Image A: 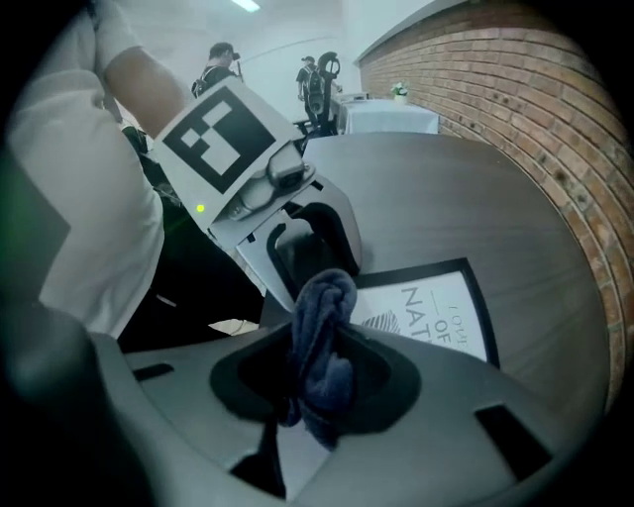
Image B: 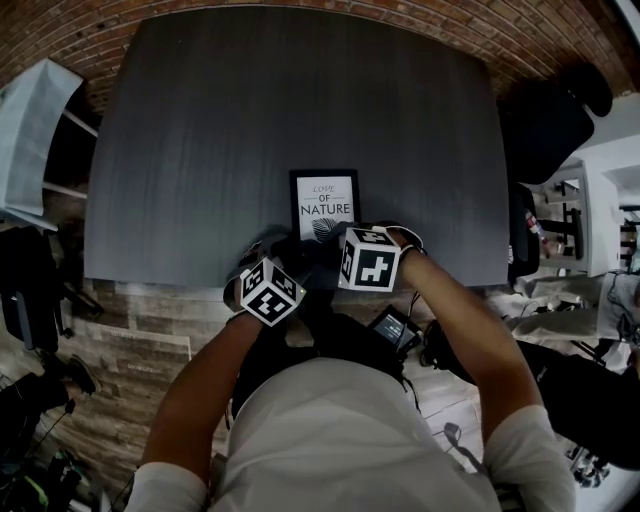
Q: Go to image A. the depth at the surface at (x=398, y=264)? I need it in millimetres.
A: 172 millimeters.
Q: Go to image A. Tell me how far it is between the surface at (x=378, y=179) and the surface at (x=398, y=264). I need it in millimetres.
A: 192 millimeters.
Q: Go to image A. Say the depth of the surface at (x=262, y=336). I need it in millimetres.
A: 72 millimeters.
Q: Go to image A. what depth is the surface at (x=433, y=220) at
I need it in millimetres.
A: 195 millimeters.
